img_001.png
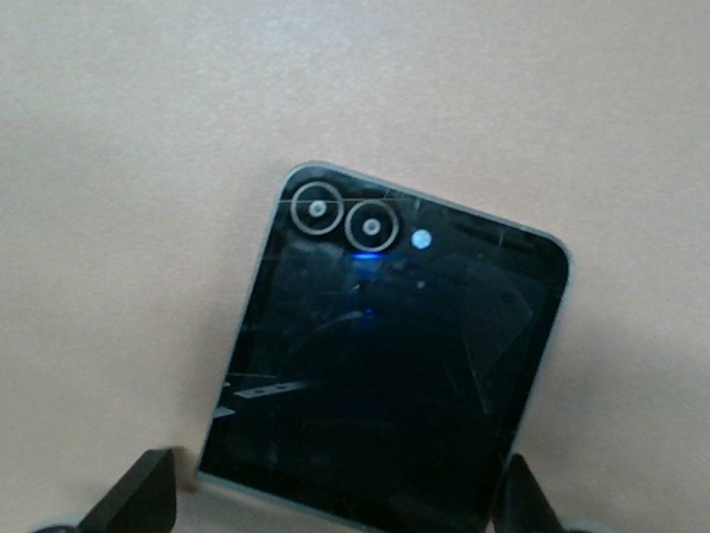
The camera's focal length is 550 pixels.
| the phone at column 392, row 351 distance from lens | 136 mm |
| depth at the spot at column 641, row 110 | 135 mm |
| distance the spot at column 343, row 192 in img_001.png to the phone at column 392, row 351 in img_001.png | 41 mm |
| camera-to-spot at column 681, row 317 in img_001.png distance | 137 mm |
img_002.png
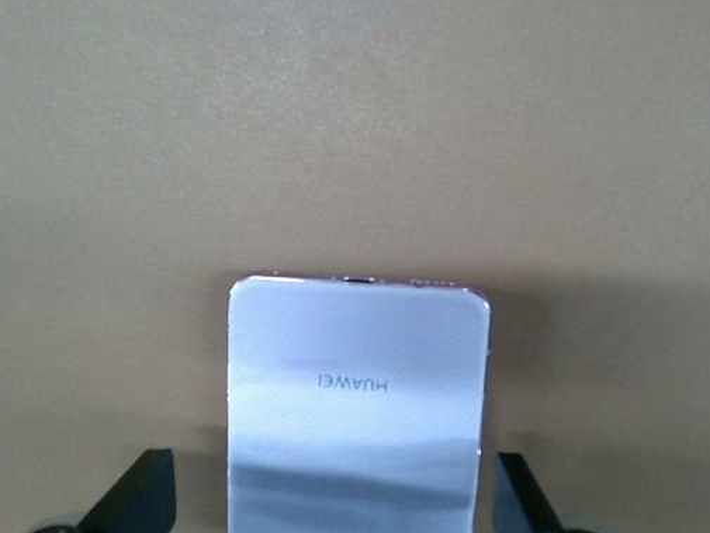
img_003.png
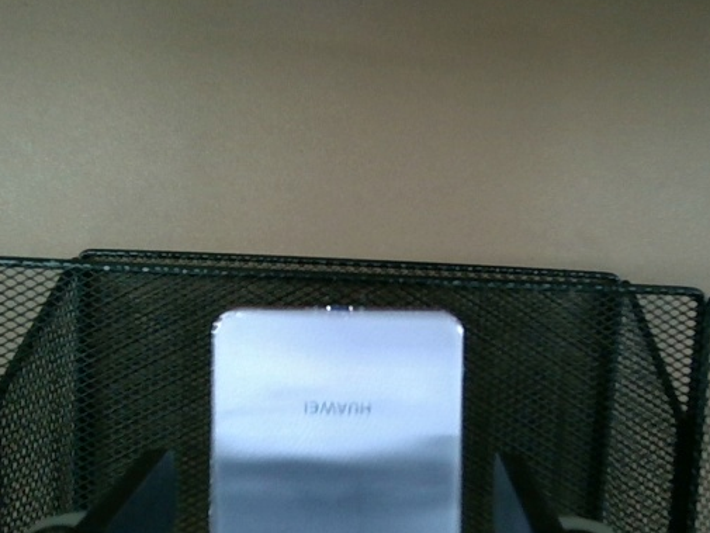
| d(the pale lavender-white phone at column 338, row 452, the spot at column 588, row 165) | 174 mm |
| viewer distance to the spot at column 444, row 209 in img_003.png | 244 mm |
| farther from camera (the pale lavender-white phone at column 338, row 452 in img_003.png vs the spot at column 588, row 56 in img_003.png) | the spot at column 588, row 56 in img_003.png |
